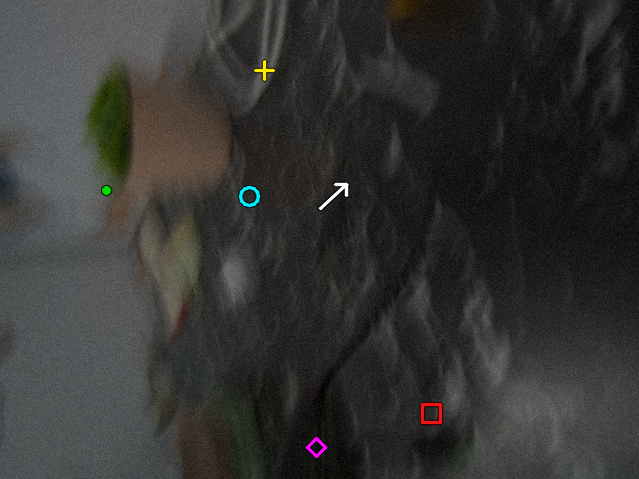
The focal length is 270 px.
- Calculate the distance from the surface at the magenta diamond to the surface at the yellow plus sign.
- 13 inches
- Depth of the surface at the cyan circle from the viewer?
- 14 inches
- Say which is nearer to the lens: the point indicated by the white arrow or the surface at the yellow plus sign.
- the point indicated by the white arrow
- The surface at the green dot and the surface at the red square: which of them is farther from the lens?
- the surface at the green dot
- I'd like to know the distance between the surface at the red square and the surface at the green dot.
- 29 inches
